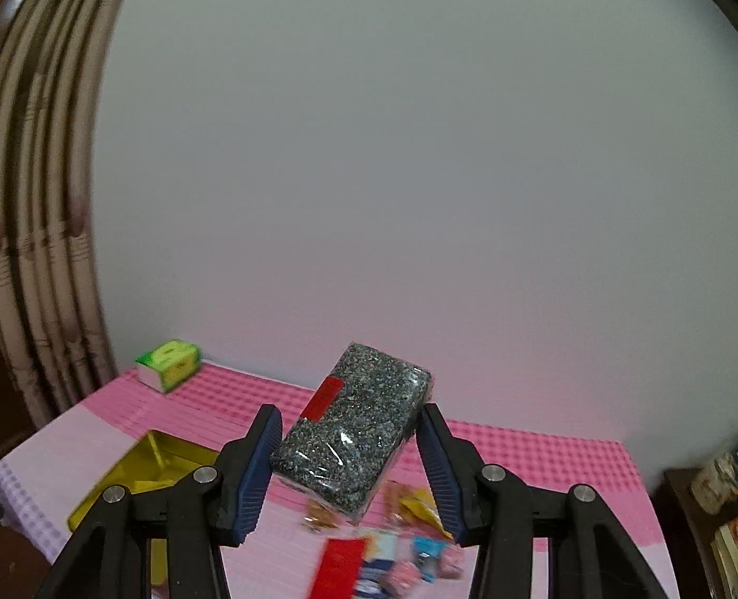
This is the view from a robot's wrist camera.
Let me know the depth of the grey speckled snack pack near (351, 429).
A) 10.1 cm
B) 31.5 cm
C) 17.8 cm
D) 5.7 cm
A)

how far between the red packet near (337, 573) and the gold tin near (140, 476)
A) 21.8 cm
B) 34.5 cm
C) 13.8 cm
B)

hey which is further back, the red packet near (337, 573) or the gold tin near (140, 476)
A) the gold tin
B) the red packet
A)

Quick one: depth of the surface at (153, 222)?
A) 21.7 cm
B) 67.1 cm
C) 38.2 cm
B)

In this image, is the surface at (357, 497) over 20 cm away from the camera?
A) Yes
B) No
B)

